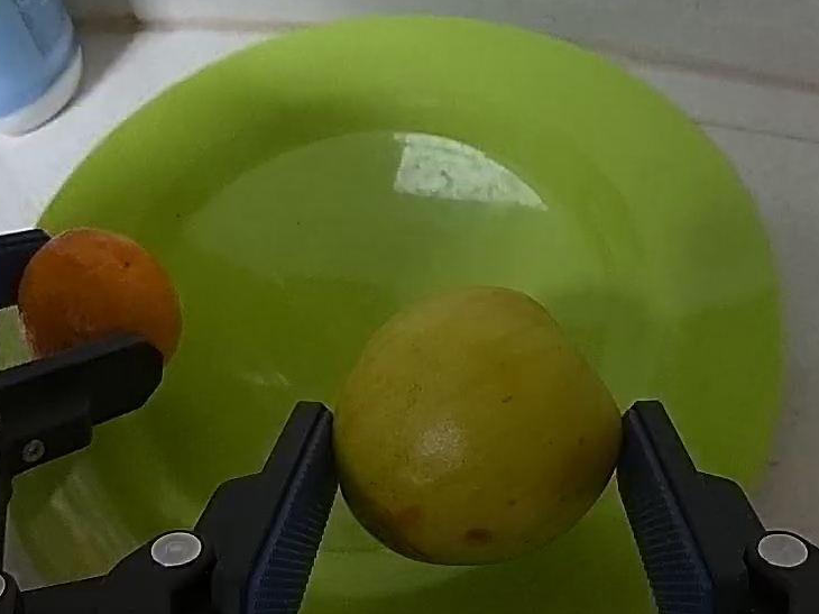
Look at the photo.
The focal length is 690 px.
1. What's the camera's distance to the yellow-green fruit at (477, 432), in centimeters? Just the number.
9.9
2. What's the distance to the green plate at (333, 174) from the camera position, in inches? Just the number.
8.6
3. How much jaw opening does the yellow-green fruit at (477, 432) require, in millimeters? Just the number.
45
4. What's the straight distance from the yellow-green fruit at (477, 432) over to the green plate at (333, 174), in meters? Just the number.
0.136
